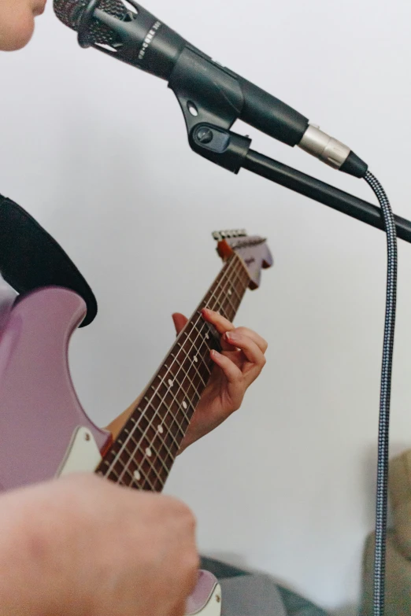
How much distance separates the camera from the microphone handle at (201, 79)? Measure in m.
Roughly 0.395 m

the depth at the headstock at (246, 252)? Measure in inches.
Roughly 27.4 in

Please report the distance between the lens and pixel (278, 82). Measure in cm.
Roughly 72.3 cm

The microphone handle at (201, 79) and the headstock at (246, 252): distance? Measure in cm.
Roughly 32.0 cm

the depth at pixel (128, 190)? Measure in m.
Roughly 0.738 m

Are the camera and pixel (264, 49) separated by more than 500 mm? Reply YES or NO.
YES

